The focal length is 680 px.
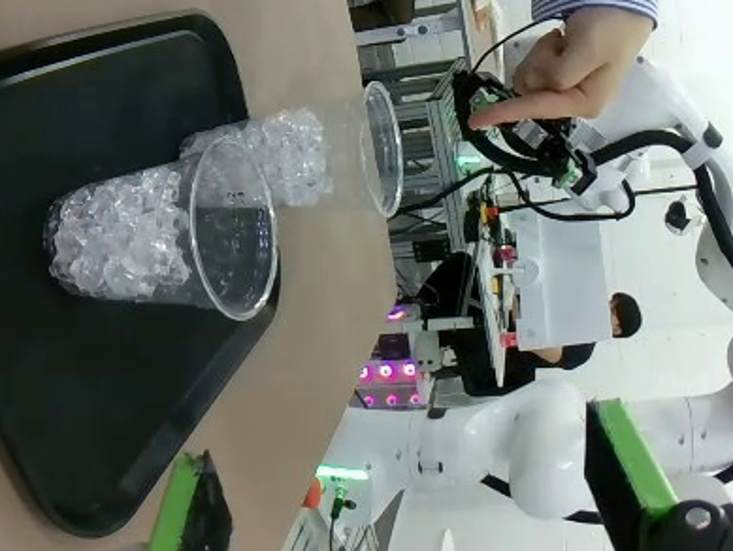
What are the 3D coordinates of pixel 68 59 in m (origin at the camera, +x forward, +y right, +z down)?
(0.362, -0.177, -0.126)

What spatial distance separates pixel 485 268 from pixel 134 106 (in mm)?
2379

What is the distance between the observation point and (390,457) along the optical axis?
937 millimetres

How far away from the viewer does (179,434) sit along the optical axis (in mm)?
457

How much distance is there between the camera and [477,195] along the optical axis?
2.748 m

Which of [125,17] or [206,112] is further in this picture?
[206,112]

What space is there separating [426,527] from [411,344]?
1.002m

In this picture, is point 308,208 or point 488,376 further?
point 488,376

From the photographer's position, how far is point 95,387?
382 mm

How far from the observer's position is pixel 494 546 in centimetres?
304.6

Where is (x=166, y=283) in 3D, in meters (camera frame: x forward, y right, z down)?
(0.330, -0.100, 0.005)

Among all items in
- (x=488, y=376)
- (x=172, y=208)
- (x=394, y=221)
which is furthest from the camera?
(x=488, y=376)

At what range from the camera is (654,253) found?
4.205m

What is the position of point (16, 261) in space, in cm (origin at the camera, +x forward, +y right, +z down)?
(32.5, -18.4, -0.7)

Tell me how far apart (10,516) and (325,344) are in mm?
473

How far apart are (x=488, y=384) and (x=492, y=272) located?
2.186 ft

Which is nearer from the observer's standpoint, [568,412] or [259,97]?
[259,97]

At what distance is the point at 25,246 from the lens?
1.093ft

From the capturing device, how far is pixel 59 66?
0.355 meters

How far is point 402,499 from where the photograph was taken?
11.482 feet

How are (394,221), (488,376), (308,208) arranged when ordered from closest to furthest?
(308,208) → (394,221) → (488,376)

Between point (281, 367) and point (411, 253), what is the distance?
216.8 centimetres

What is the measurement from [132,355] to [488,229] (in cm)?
250.4
